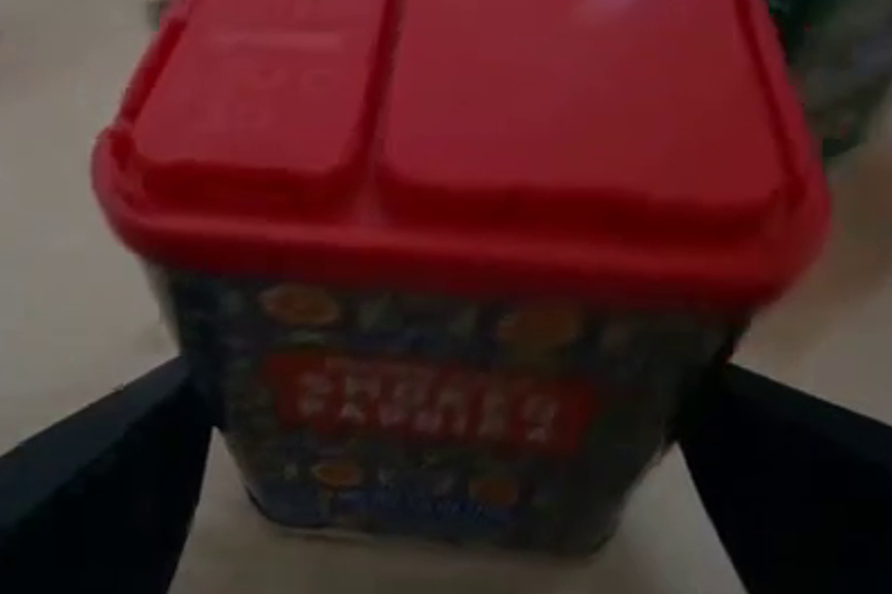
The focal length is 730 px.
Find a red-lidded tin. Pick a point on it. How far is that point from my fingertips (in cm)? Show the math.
Where the fingertips would meet: at (446, 389), depth ≈ 11.0 cm
Red-lidded tin: at (440, 236), depth ≈ 6.2 cm
Forward = object depth − fingertip depth = 6.2 − 11.0 = -4.8 cm
Right of the fingertips ≈ -0.5 cm
Down from the fingertips ≈ -2.1 cm
Total distance = √(forward² + right² + down²) = √((-4.8)² + (-0.5)² + (-2.1)²) = 5.3 cm
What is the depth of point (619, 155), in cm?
6.2
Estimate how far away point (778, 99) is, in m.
0.066
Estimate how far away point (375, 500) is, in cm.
10.7
